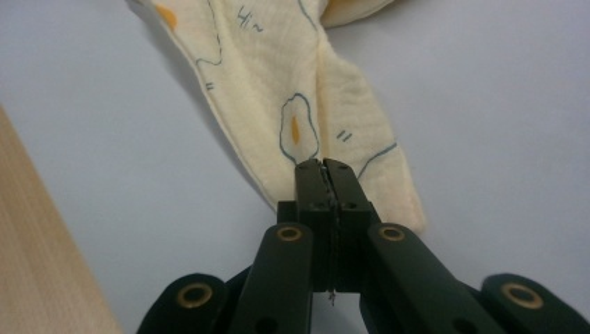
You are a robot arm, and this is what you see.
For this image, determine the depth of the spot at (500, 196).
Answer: 11.8 cm
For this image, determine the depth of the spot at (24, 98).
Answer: 16.1 cm
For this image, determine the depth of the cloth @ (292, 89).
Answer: 13.2 cm
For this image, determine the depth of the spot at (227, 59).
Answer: 15.7 cm
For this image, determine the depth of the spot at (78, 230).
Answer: 12.7 cm
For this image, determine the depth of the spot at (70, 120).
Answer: 15.2 cm
